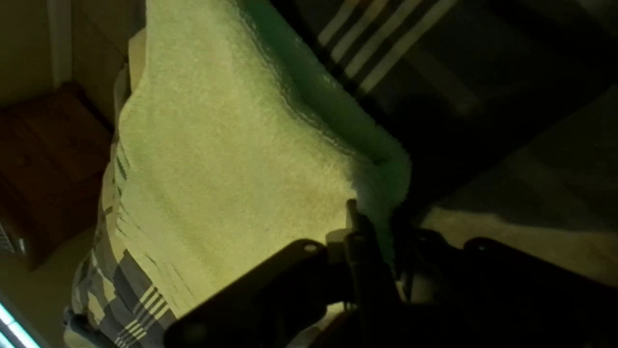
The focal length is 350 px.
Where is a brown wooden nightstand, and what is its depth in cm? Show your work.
Position in the image: (54, 139)
Endpoints: (55, 93), (55, 248)
Size in pixels = 248 - 93 = 155 px
True size: about 83.8 cm
Depth = focal length * true size / size in pixels = 350 * 83.8 / 155 = 189.2 cm
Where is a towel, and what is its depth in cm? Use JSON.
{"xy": [254, 146], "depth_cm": 19.5}
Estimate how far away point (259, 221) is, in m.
0.23
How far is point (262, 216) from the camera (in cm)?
22.4
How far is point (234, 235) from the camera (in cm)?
26.0
